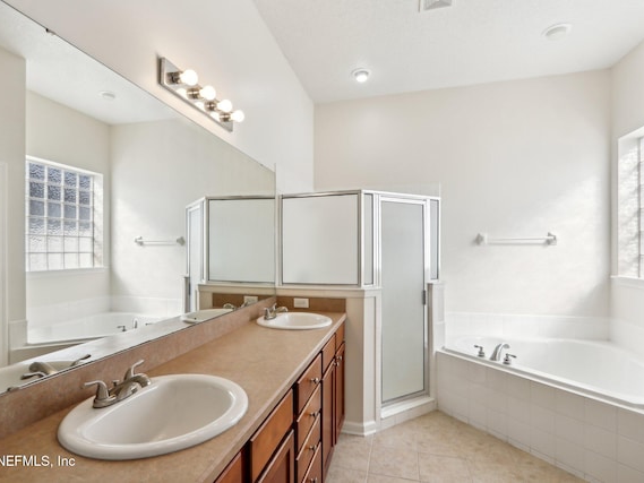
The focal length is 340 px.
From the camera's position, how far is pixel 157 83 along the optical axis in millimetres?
1354

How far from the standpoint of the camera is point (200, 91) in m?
1.59

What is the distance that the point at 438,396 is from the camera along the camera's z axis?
285 centimetres

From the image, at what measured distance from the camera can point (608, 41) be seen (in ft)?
8.90

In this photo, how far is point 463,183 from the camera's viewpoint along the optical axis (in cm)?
338

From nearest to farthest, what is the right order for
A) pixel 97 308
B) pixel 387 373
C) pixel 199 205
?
pixel 97 308 < pixel 199 205 < pixel 387 373

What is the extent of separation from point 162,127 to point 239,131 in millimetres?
698

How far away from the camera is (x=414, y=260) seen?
2.84 meters

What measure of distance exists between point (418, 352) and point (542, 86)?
2.74m

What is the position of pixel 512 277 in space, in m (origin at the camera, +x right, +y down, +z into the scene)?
(1.81, 0.34, 3.28)

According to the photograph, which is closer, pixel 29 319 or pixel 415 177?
pixel 29 319

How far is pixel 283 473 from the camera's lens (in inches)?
45.1

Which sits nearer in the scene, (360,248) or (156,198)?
(156,198)

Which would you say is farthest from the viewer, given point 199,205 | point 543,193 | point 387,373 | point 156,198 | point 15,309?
point 543,193

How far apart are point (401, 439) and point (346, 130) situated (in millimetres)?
2896

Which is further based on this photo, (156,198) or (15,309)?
(156,198)

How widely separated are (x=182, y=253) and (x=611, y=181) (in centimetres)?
365

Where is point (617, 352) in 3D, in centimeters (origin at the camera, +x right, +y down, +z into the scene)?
(241, 91, 284)

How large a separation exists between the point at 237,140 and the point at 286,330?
1.15m

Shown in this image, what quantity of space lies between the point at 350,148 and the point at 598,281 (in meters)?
2.63

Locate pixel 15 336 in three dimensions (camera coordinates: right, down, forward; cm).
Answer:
(-79, 25, 85)

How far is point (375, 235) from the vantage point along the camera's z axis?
8.51 feet

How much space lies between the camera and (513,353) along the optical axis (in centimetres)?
311
